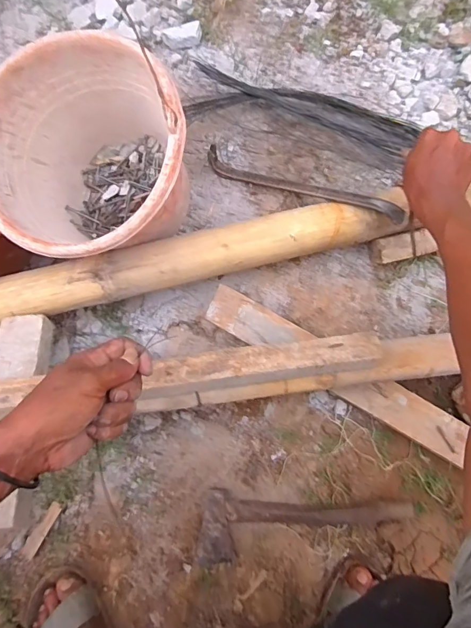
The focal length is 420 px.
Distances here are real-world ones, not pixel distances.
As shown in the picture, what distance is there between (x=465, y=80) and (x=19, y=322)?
2.702 ft

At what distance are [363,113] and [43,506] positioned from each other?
79.8 cm

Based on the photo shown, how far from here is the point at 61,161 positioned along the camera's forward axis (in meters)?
0.68

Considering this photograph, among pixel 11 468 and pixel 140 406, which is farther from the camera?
pixel 140 406

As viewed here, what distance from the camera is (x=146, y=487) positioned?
24.26 inches

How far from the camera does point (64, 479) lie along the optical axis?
0.64 metres

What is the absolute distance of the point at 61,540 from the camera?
1.995 feet

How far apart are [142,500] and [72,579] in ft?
0.41

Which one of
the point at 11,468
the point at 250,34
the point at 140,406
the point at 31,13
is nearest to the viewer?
the point at 11,468

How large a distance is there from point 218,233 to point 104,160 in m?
0.27

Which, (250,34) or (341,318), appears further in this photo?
(250,34)

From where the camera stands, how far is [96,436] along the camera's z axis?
1.184ft

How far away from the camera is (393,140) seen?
65.8cm

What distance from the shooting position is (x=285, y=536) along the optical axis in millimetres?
576

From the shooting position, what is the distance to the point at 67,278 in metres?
0.58

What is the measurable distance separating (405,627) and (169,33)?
87.1cm

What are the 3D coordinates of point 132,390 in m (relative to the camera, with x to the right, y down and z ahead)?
(-0.089, 0.067, 0.373)

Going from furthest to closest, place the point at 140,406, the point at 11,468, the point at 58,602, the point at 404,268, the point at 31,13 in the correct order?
the point at 31,13 → the point at 404,268 → the point at 58,602 → the point at 140,406 → the point at 11,468

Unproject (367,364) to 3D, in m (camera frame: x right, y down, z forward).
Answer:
(0.160, 0.061, 0.501)

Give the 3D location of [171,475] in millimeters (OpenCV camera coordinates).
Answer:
(-92, 236, 618)

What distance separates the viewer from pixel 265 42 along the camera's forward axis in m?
0.73

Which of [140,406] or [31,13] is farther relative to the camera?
[31,13]

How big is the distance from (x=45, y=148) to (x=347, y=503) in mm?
688
